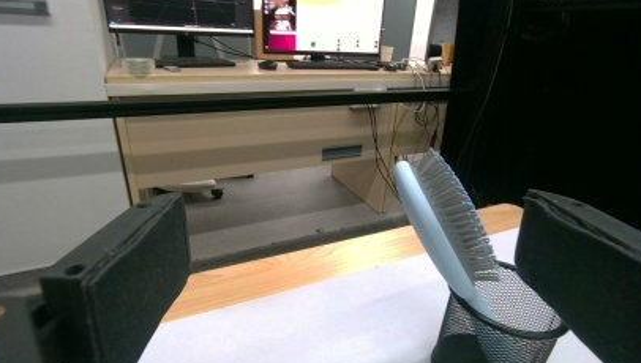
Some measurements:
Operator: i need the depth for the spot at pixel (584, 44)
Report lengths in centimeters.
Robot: About 120cm
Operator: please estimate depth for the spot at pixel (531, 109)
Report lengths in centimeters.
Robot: About 142cm
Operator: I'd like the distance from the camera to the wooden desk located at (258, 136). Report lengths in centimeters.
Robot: About 142cm
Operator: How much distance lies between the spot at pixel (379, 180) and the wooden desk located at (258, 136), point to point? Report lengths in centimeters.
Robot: About 72cm
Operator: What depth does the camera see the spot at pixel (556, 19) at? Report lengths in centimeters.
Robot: About 126cm
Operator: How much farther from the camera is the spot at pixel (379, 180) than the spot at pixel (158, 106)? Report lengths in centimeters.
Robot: About 89cm
